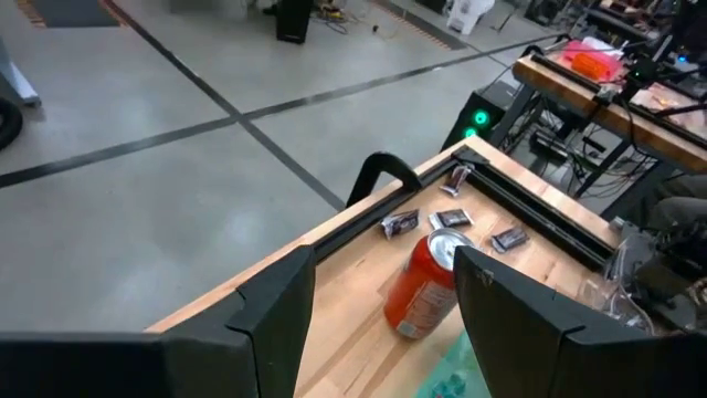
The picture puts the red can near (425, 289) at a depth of 34.1 centimetres.
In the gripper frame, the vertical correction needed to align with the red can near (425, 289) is 13.9 centimetres down.
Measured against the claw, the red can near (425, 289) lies right.
